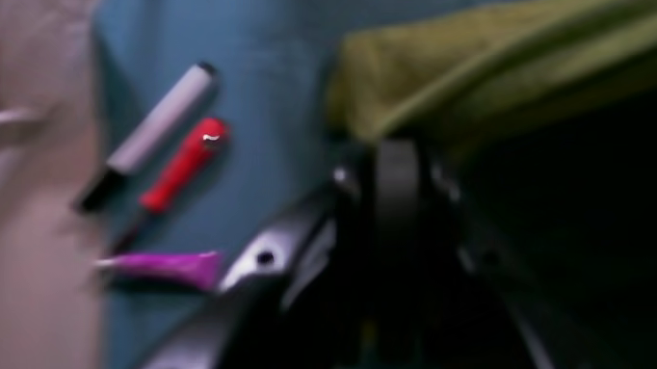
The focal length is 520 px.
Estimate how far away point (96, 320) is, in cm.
34.6
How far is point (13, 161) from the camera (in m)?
0.418
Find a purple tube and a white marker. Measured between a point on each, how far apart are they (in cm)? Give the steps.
Purple tube: pixel (186, 268), depth ~ 33.1 cm
White marker: pixel (135, 150), depth ~ 37.3 cm
Difference across the image ~ 9.6 cm
Depth difference = 37.3 - 33.1 = 4.2 cm
Total distance = sqrt(difference across the image**2 + depth difference**2) = sqrt(9.6**2 + 4.2**2) = 10.5 cm
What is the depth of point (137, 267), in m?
0.337
